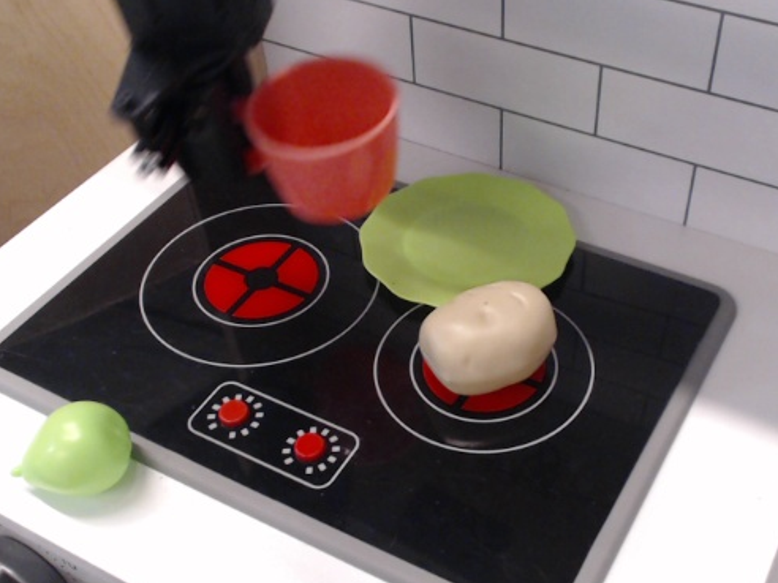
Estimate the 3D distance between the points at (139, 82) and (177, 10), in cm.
2.8
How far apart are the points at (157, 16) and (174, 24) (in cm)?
0.6
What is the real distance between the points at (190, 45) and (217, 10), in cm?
1.9
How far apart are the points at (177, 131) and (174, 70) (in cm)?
2.4
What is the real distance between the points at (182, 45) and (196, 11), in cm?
1.6
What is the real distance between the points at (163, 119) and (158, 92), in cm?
2.1
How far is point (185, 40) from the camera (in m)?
0.34
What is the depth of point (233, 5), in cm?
32.6
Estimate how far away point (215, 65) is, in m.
0.38
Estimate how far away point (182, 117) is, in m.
0.35
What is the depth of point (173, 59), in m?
0.34
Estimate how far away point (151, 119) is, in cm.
34.7
